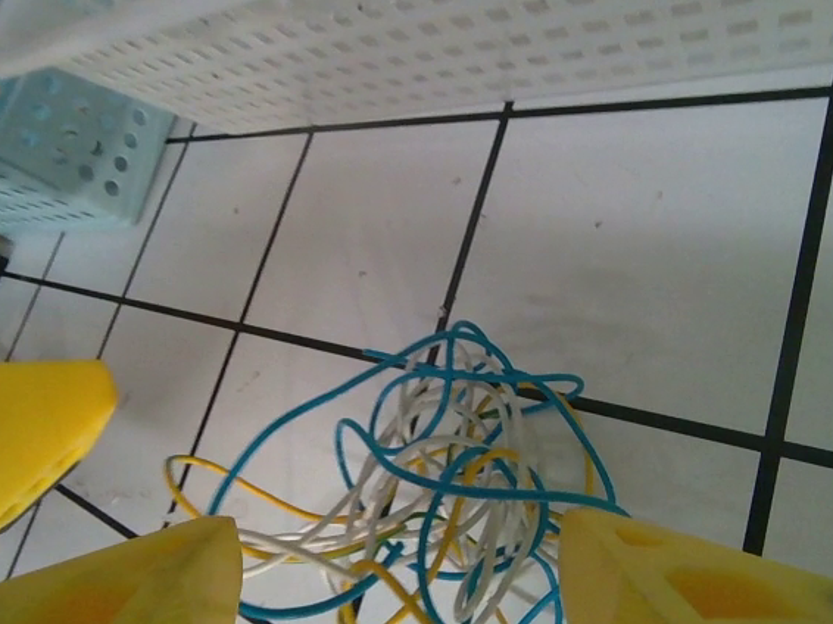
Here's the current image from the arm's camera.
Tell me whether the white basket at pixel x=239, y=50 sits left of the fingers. Yep
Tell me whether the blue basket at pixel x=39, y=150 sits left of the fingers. Yep
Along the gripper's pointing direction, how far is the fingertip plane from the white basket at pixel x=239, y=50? About 0.14 m
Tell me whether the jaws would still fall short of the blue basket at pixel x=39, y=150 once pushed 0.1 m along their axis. Yep
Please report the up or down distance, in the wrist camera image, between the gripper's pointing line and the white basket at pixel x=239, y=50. Up 0.07 m
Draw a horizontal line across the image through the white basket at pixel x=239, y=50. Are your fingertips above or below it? Below
